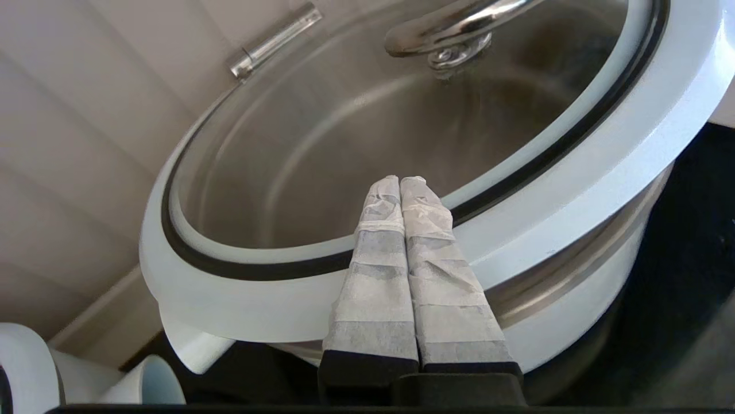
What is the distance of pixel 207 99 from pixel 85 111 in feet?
0.351

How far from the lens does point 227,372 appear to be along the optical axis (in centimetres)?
30.2

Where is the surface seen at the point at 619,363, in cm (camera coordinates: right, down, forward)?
(15.6, 9.4, 23.1)

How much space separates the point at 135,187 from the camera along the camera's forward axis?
380 millimetres

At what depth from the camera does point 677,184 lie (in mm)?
283

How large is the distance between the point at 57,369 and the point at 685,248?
419mm

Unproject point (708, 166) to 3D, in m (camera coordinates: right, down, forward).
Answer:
(0.259, -0.035, 0.283)

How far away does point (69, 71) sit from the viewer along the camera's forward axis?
316 mm

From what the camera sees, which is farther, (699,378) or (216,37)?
(216,37)

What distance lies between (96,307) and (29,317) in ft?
0.255

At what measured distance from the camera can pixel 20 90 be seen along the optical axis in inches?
11.93

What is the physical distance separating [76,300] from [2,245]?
0.296 ft

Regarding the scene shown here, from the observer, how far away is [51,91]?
31.4 centimetres

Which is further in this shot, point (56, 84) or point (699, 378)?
point (56, 84)

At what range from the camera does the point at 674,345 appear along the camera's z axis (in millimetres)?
228

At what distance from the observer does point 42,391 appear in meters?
0.208

